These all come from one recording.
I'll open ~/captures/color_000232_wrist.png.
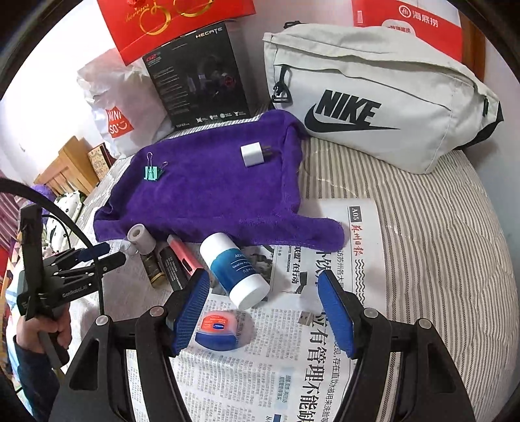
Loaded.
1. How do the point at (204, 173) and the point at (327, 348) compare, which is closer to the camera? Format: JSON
{"answer": "point at (327, 348)"}
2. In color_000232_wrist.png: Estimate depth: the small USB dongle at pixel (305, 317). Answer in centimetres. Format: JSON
{"answer_cm": 16.2}
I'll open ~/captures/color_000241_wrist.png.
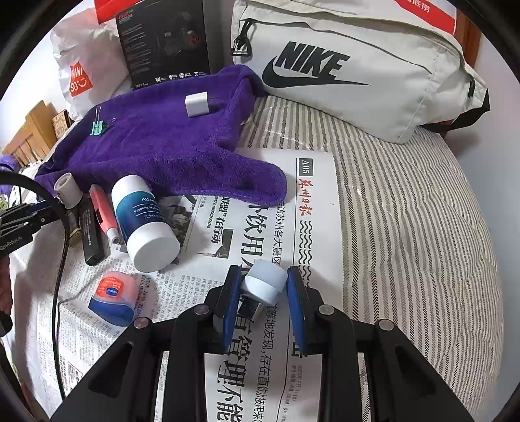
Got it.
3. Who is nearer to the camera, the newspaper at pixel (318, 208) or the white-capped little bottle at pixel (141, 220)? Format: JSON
{"answer": "white-capped little bottle"}
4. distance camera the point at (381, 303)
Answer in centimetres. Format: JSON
{"answer_cm": 11.3}
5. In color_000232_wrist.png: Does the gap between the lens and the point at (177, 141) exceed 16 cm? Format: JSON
{"answer": true}
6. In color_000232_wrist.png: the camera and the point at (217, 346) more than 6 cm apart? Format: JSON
{"answer": true}
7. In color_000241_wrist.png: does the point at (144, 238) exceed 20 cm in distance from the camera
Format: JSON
{"answer": false}
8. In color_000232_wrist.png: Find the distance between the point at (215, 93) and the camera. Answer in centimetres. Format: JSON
{"answer_cm": 35.6}
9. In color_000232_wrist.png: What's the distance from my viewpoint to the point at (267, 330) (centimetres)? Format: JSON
{"answer_cm": 16.1}
